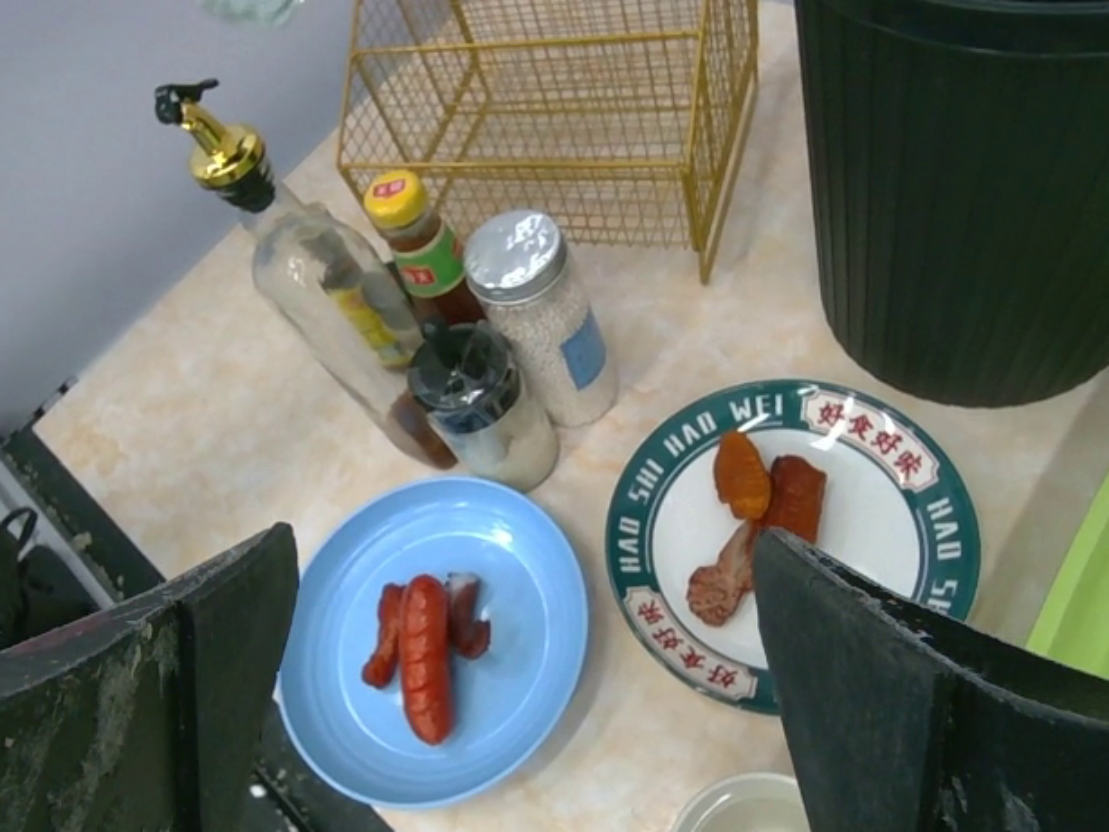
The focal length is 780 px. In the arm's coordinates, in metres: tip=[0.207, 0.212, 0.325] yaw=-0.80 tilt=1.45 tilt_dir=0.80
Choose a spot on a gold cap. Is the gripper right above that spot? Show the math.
Gold cap: pixel (397, 199)
Going straight down, the gripper lands at: (692, 797)
Error right in the picture ≈ -0.106 m
Error up in the picture ≈ 0.263 m
Picture right, in the arm's axes = (cos(yaw), sin(yaw)) = (cos(-0.80), sin(-0.80)) = (0.697, -0.717)
Picture up, in the arm's axes = (-sin(yaw), cos(yaw)) = (0.717, 0.697)
Move = error right × picture right + error up × picture up = -0.106 × (0.697, -0.717) + 0.263 × (0.717, 0.697) = (0.115, 0.259) m
New position = tip + move = (0.207, 0.212) + (0.115, 0.259) = (0.322, 0.471) m
Distance to move = √(0.115² + 0.259²) = 0.283 m
Lined up (within 0.02 m)? 0.283 ≥ 0.02, so no
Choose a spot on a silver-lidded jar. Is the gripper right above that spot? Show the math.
Silver-lidded jar: pixel (534, 302)
Going straight down, the gripper lands at: (692, 797)
Error right in the picture ≈ -0.046 m
Error up in the picture ≈ 0.229 m
Picture right, in the arm's axes = (cos(yaw), sin(yaw)) = (cos(-0.80), sin(-0.80)) = (0.697, -0.717)
Picture up, in the arm's axes = (-sin(yaw), cos(yaw)) = (0.717, 0.697)
Move = error right × picture right + error up × picture up = -0.046 × (0.697, -0.717) + 0.229 × (0.717, 0.697) = (0.132, 0.193) m
New position = tip + move = (0.207, 0.212) + (0.132, 0.193) = (0.339, 0.405) m
Distance to move = √(0.132² + 0.193²) = 0.234 m
Lined up (within 0.02 m)? 0.234 ≥ 0.02, so no
